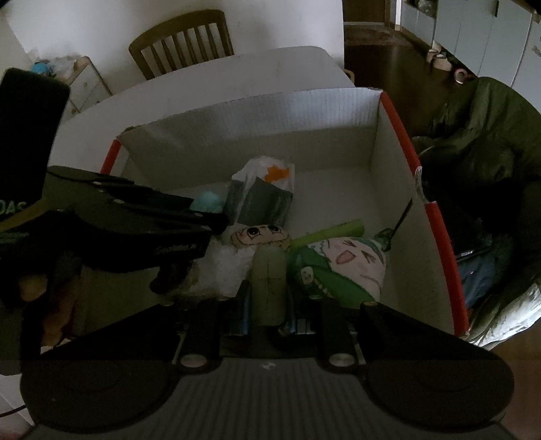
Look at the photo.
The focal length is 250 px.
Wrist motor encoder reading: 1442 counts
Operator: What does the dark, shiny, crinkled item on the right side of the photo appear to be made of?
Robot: It appears to be made of thin plastic.
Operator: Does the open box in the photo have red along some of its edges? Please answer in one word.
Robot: Yes
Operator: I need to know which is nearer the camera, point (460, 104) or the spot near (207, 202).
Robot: The spot near (207, 202).
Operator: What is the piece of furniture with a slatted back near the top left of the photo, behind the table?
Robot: It is a chair.
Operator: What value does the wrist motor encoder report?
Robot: The wrist motor encoder reports 1442 counts.
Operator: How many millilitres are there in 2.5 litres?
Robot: 2,500 millilitres
